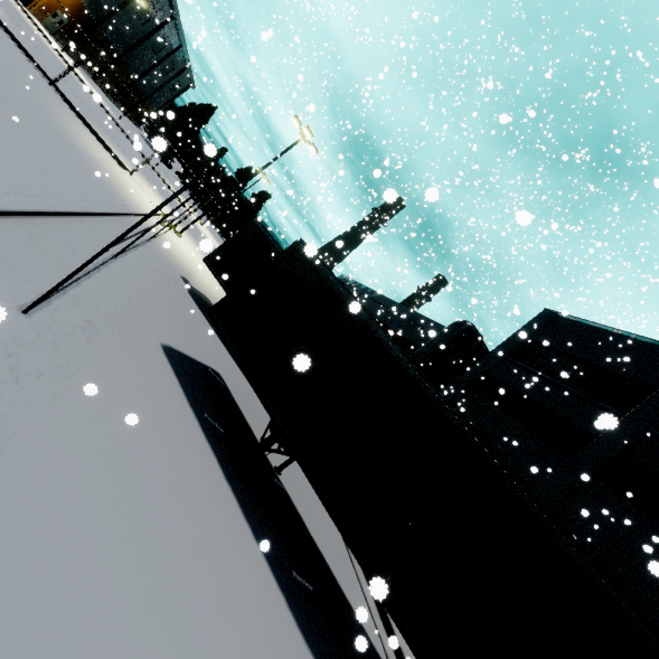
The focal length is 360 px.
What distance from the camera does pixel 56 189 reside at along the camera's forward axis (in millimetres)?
8498

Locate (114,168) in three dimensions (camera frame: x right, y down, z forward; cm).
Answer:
(-1059, -790, 1737)

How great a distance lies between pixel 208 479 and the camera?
20.4 ft

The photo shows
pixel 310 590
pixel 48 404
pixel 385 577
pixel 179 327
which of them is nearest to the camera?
pixel 48 404

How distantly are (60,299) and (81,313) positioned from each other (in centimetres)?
37

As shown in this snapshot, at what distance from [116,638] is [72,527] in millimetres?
1071

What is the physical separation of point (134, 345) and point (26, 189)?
3.78 metres

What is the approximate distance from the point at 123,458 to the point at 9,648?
2.39 meters

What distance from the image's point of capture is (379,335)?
7109mm

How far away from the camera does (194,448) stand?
650cm

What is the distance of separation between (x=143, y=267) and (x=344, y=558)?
1017cm

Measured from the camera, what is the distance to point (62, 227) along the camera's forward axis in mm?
7694

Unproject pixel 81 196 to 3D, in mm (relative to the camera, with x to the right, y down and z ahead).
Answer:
(-6939, -3704, 9814)

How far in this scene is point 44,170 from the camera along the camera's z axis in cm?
866

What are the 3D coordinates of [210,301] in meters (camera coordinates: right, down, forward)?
(-5.80, -1.35, 17.25)

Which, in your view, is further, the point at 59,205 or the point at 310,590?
the point at 59,205

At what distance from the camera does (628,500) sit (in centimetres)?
1316

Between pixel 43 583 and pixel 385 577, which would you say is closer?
pixel 43 583

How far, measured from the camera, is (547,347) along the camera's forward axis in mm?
20526

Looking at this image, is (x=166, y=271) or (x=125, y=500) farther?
(x=166, y=271)

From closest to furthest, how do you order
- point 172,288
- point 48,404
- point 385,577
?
point 48,404, point 385,577, point 172,288

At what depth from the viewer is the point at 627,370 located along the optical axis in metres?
16.9

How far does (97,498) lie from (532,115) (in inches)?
330
